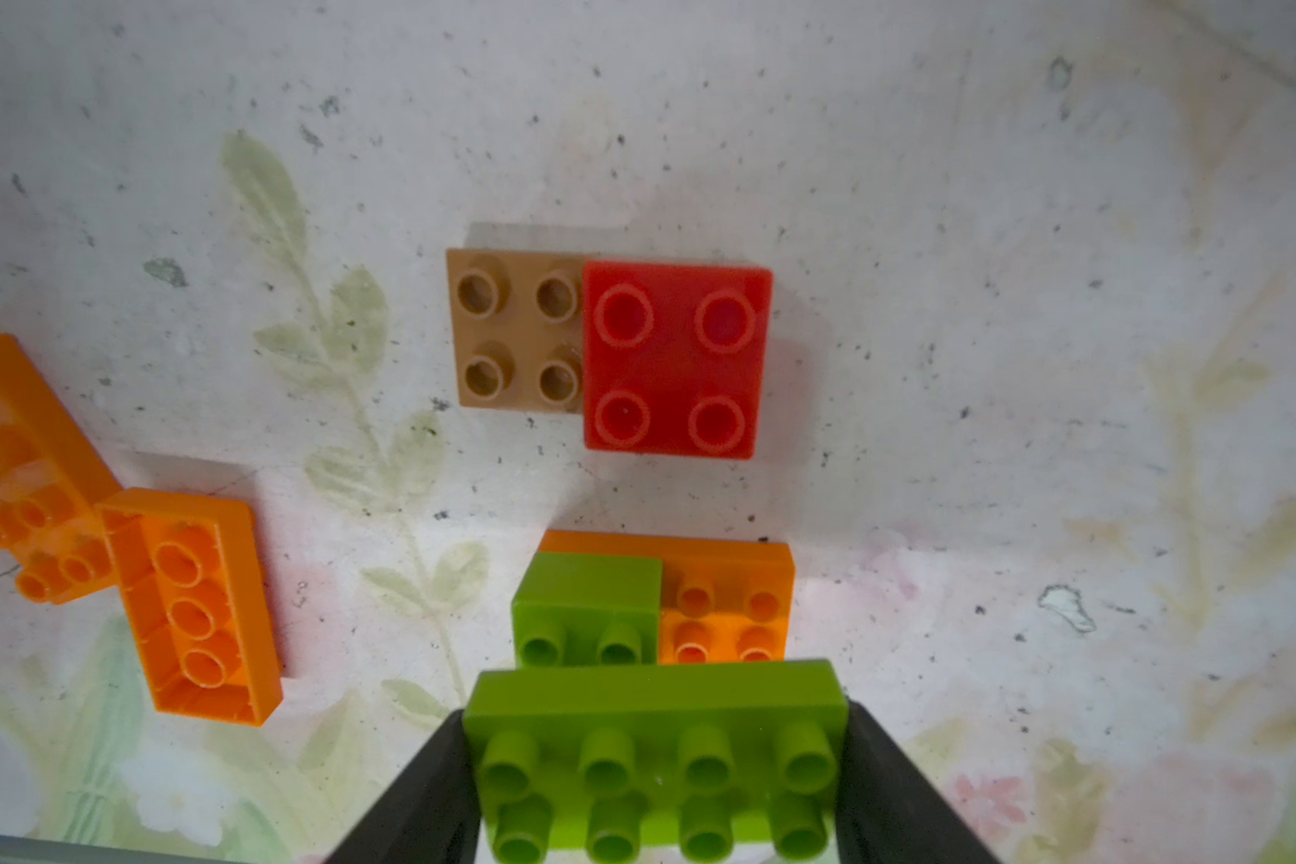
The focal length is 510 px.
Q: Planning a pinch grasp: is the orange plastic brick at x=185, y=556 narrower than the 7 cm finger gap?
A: Yes.
